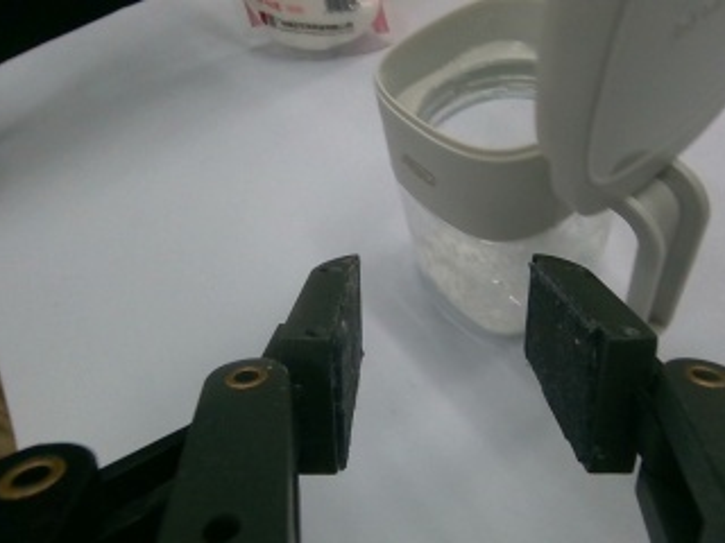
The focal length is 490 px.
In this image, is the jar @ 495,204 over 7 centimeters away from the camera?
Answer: yes
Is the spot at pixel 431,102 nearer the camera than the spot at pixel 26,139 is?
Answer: yes
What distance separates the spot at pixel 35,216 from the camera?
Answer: 33.3 centimeters
